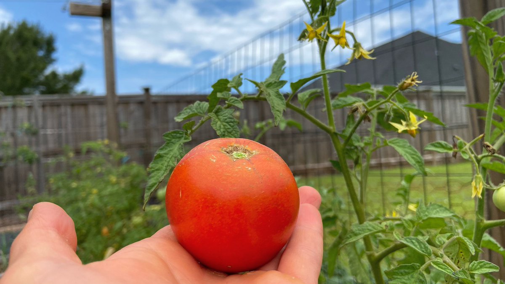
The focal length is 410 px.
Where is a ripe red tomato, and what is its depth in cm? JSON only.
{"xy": [232, 203], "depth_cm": 21.5}
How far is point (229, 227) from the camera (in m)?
0.214
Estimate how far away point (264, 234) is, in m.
0.217
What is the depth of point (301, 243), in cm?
23.7
